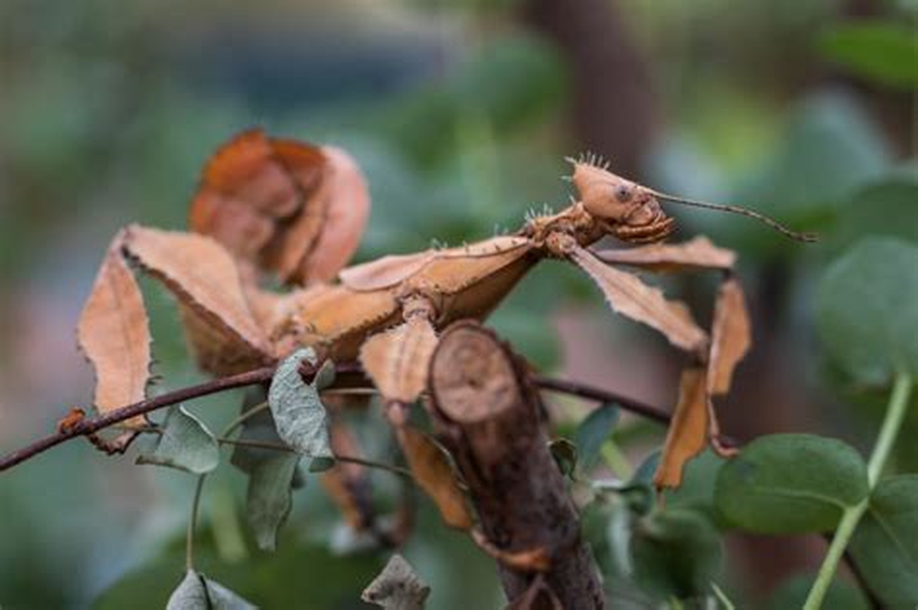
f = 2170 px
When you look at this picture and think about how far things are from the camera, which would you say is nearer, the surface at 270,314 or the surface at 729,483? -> The surface at 729,483.
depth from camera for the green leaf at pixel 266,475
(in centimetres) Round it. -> Around 26 cm.
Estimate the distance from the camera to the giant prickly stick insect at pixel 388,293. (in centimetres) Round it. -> Around 30 cm.
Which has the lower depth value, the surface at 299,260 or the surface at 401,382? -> The surface at 401,382.
